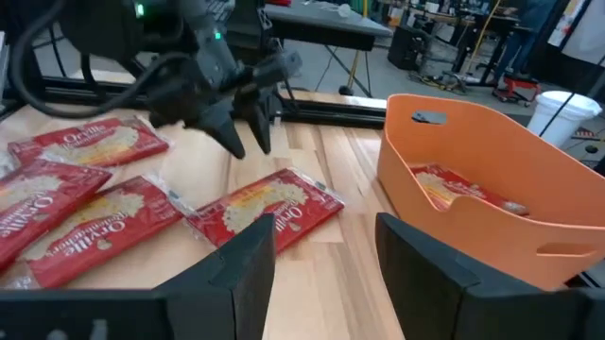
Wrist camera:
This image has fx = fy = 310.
Of the red packet @ (47, 188) and the red popcorn bag @ (110, 142), which do my fingertips lie closer to?
=> It's the red packet.
Would the gripper have to move left or right to meet the orange basket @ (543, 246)?
=> Looks like right.
How far do you have to raise or lower the gripper, in its own frame, to point straight at the orange basket?
=> I'd say 4.1 inches down.
How far back from the lens is the orange basket?
=> The orange basket sits about 10.8 inches away.
